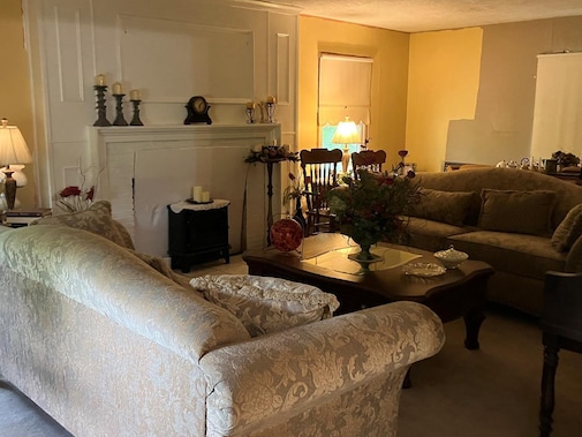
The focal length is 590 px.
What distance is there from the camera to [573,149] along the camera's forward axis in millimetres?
6444

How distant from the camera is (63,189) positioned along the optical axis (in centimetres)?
445

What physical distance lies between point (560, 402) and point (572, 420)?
0.17 m

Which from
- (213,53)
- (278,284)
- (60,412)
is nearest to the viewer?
(278,284)

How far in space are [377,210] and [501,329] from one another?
1.32 metres

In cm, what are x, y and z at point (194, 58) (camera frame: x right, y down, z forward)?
(-87, -143, 529)

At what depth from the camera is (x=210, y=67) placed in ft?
17.8

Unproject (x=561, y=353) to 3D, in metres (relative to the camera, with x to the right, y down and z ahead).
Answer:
(1.62, 0.81, 3.46)

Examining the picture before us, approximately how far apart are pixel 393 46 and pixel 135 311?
21.6 ft

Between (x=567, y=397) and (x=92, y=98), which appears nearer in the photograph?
(x=567, y=397)

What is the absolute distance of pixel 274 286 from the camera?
1.98m

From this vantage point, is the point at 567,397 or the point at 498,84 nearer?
the point at 567,397

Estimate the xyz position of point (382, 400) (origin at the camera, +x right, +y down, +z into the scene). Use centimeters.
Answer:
(33, 65, 208)

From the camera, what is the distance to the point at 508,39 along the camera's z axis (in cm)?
685

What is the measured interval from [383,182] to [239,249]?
2.81m

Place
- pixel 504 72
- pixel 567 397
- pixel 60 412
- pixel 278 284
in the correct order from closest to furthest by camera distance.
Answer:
pixel 278 284 → pixel 60 412 → pixel 567 397 → pixel 504 72

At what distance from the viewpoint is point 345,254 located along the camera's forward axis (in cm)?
376

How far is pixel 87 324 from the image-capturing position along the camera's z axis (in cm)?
205

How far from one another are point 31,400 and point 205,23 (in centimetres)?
369

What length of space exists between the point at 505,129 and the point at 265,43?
3124mm

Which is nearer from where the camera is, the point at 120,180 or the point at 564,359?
the point at 564,359

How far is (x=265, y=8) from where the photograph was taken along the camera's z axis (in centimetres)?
577

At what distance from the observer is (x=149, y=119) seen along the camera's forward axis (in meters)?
5.06
